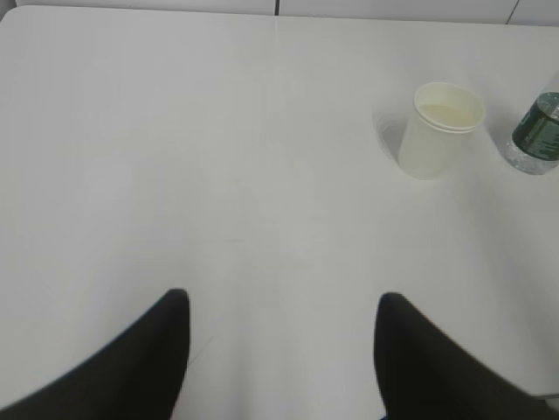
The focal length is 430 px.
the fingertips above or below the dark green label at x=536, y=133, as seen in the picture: Below
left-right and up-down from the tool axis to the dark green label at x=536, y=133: Right by 27.0 cm / down by 3.2 cm
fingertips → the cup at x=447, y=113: 39.9 cm
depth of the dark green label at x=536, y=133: 46.2 cm
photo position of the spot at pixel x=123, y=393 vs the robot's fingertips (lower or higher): Lower
